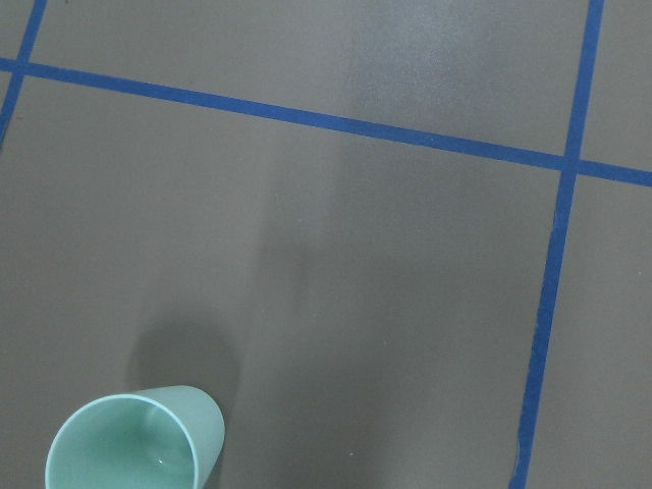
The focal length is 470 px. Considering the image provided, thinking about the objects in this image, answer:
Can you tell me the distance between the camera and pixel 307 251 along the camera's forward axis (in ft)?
1.04

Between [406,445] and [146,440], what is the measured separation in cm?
16.9

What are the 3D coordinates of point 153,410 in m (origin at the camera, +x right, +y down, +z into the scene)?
(-0.112, 0.109, 0.305)

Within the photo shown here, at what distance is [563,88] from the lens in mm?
318

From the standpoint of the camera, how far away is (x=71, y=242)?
1.087 feet

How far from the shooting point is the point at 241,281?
319 mm

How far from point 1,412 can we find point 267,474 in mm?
189

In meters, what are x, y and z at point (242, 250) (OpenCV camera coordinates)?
(-0.057, 0.005, 0.321)

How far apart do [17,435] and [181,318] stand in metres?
0.14

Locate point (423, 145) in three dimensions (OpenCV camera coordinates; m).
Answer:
(0.066, -0.067, 0.320)

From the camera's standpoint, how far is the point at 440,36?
0.33 meters

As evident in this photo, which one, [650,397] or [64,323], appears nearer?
[650,397]

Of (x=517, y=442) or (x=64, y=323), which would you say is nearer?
(x=517, y=442)

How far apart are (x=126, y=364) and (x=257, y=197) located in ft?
0.47

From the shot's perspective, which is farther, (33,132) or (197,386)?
(33,132)

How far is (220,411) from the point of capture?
30.9 cm

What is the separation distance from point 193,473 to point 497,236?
0.25 m

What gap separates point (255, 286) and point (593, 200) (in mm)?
231

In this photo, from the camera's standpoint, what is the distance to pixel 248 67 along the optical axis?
337mm

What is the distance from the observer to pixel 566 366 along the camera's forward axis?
297 mm

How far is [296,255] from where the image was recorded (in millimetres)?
318
